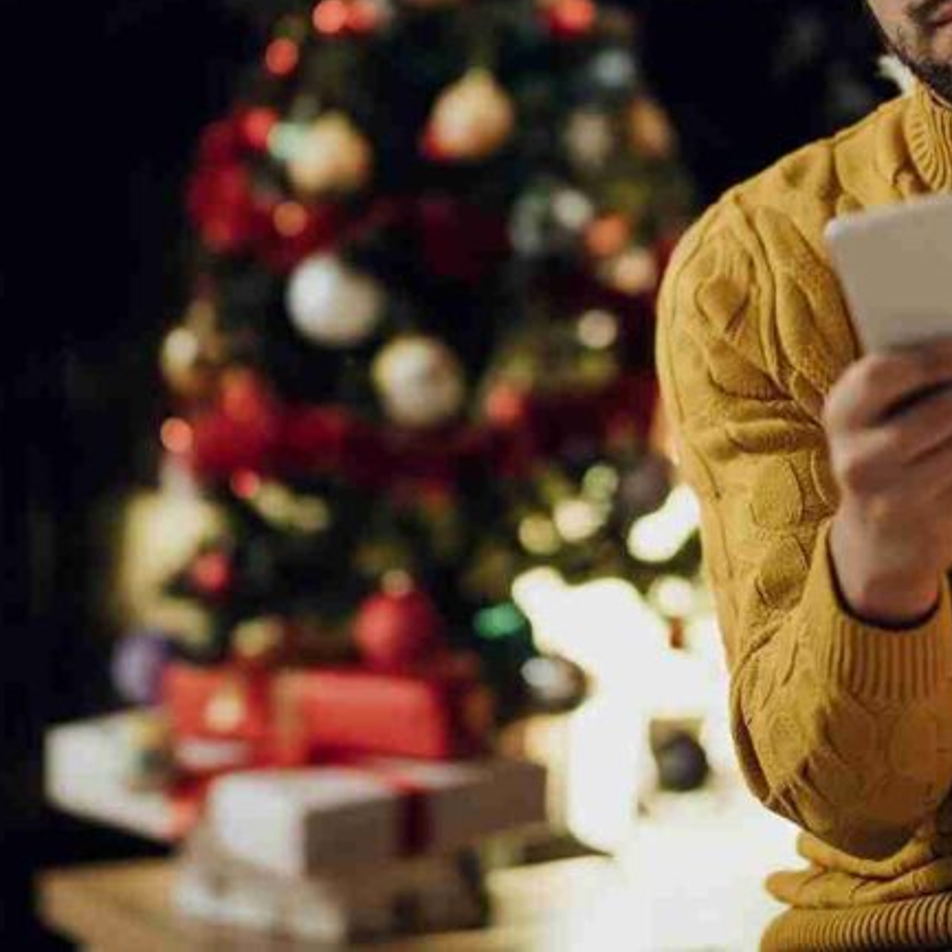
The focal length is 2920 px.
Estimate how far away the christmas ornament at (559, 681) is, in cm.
311.1
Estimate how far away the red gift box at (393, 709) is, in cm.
307.0
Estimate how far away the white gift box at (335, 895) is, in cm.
299.2
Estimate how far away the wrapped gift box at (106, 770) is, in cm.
319.5
